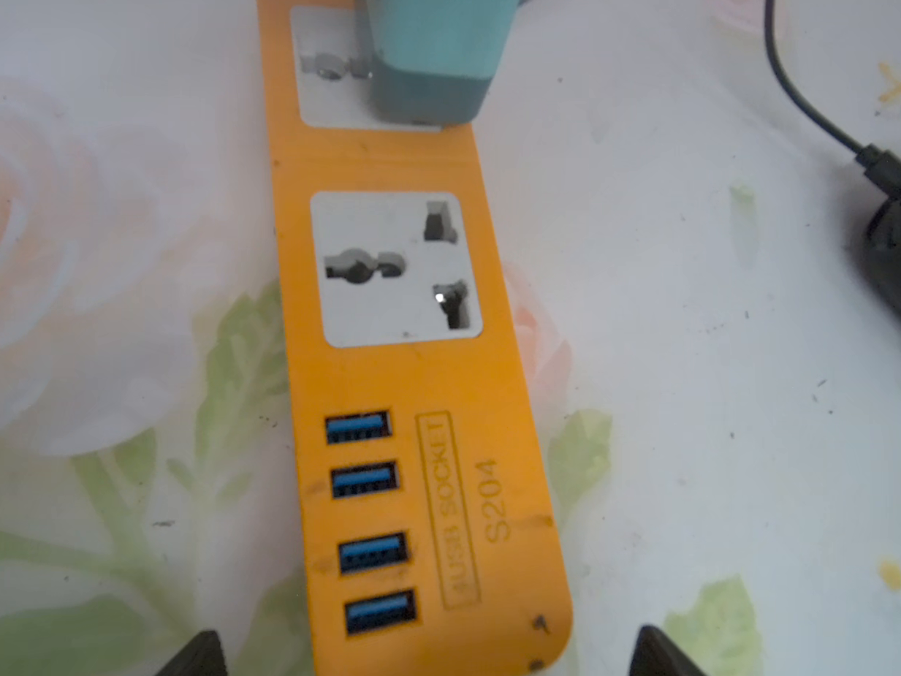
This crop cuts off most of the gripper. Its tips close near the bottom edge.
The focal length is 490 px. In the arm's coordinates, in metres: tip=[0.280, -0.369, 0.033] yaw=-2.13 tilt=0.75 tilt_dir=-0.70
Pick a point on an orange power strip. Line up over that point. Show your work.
Orange power strip: pixel (431, 544)
Spot straight below the gripper: (434, 660)
Gap right in the picture ≈ -0.001 m
Gap up in the picture ≈ 0.021 m
Picture right, in the arm's axes = (cos(yaw), sin(yaw)) = (cos(-2.13), sin(-2.13)) = (-0.531, -0.848)
Picture up, in the arm's axes = (-sin(yaw), cos(yaw)) = (0.848, -0.531)
Move = gap right · picture right + gap up · picture up = -0.001 · (-0.531, -0.848) + 0.021 · (0.848, -0.531) = (0.018, -0.010) m
New position = tip + move = (0.280, -0.369) + (0.018, -0.010) = (0.298, -0.379) m
Distance to move = √(0.018² + (-0.010)²) = 0.021 m
Lined up to begin with (within 0.02 m)? 0.021 ≥ 0.02, so no
